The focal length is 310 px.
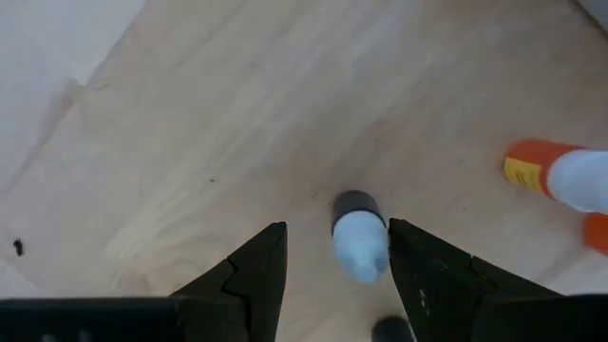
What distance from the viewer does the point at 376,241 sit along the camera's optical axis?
86mm

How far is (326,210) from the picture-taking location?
0.125 metres

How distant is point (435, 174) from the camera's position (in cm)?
11.9

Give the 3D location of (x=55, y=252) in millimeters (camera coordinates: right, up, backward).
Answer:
(-113, -35, -137)

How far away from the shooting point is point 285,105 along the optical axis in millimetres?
117

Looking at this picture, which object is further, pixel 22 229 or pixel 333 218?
pixel 22 229

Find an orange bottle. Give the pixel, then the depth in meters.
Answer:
[557, 176], 0.089 meters

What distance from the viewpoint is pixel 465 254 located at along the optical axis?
7.6 cm

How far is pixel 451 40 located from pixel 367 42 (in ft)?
0.098

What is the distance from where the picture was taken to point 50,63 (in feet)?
0.387

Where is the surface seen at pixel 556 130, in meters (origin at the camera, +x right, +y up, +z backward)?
(0.092, 0.016, -0.112)

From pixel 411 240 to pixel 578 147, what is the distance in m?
0.060

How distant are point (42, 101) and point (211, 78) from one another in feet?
0.231

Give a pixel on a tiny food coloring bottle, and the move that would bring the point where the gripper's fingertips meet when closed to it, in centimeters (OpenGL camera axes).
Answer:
(359, 237), offset (0.5, 0.1, 2.2)

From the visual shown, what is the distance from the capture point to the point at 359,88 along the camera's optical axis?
4.48 inches

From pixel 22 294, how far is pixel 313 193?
14.5 cm

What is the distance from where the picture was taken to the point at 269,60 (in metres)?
0.114
